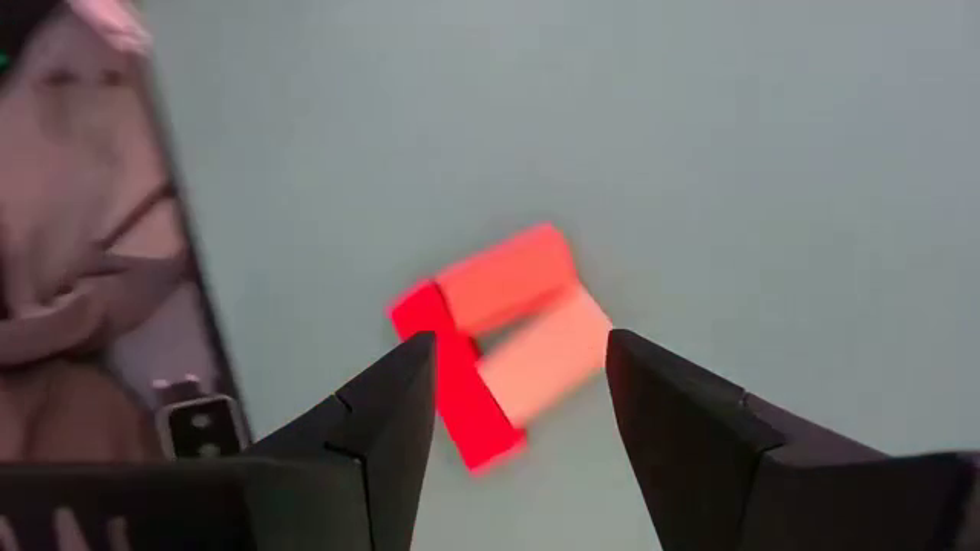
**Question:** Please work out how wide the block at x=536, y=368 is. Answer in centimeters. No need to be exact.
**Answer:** roughly 3 centimeters

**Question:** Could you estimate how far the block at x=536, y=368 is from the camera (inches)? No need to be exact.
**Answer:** It's about 9 inches away.

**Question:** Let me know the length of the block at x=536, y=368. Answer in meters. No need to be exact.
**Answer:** Roughly 0.06 meters at its longest.

